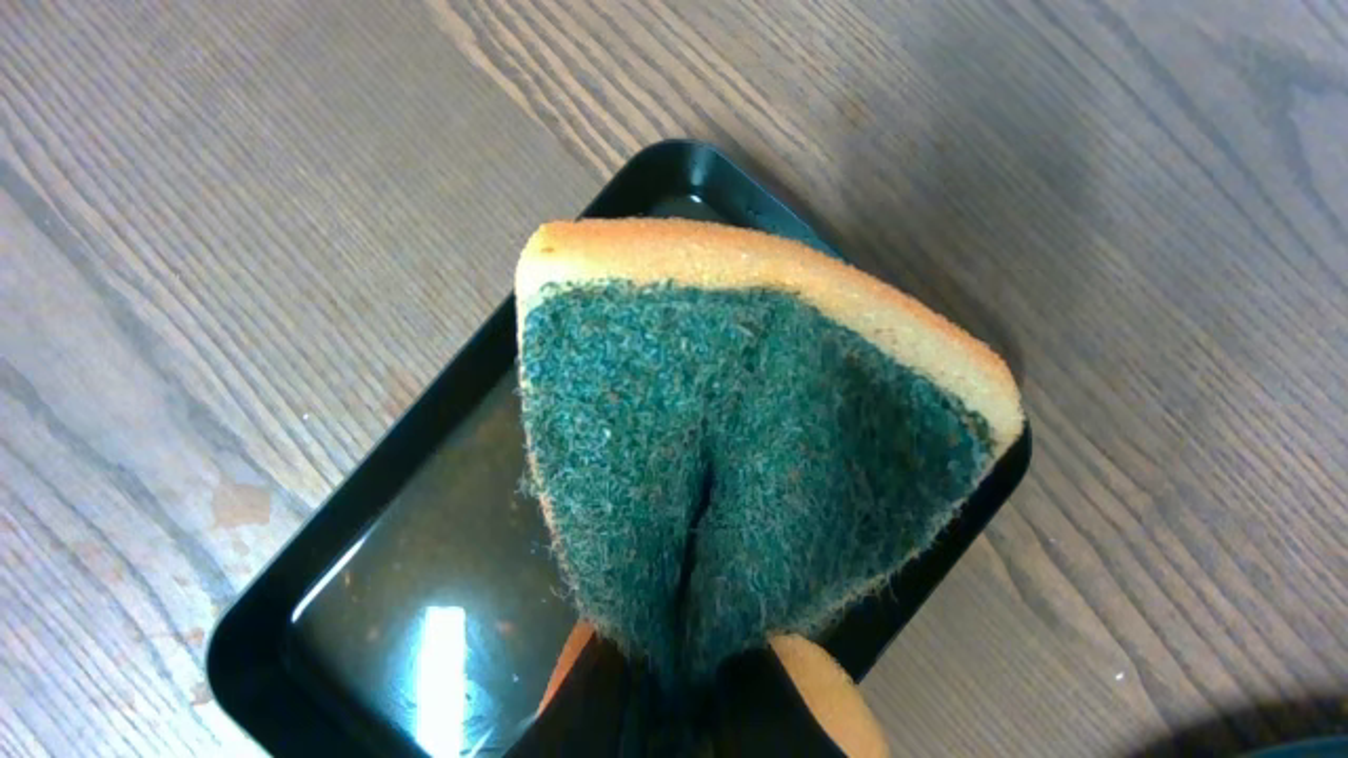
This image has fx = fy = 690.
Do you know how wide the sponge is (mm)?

49 mm

